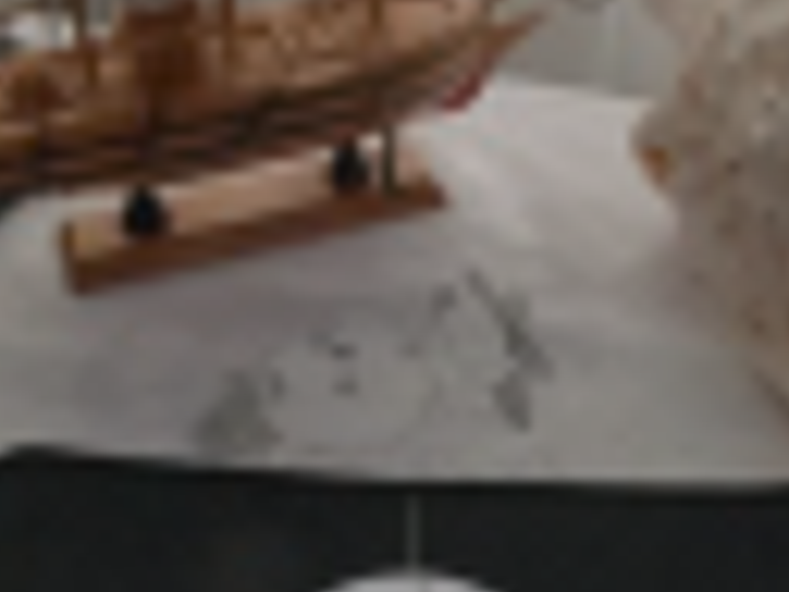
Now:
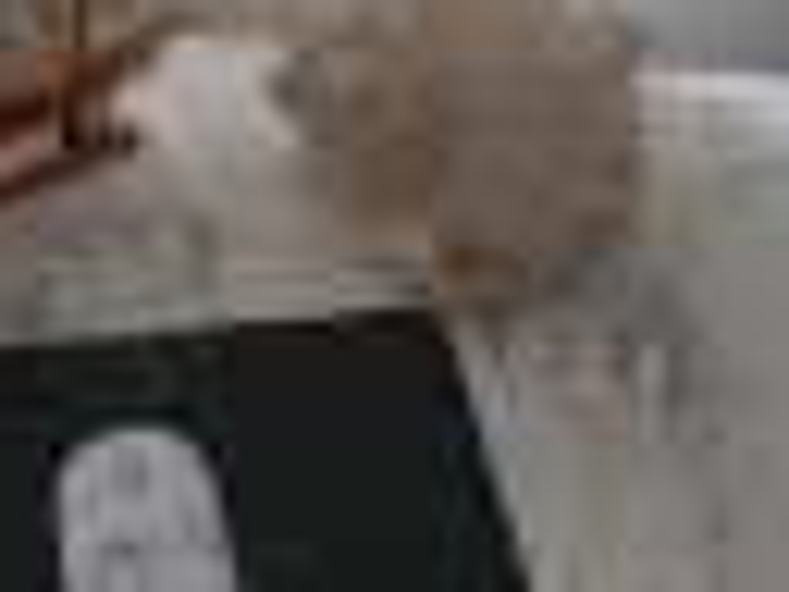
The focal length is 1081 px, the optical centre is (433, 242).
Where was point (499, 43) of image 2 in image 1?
out of view
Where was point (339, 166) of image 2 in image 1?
[737, 262]
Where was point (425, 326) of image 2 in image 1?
out of view
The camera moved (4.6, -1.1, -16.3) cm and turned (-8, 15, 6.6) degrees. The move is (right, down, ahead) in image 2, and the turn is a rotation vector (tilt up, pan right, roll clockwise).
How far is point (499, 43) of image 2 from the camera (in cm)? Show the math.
In image 1: out of view, so can't triangulate
Depth by eye ≈ 43.5 cm
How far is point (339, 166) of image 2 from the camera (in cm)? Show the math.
In image 1: (737, 262)
Lens distortion: too large to triangulate
Depth by eye ≈ 49.5 cm
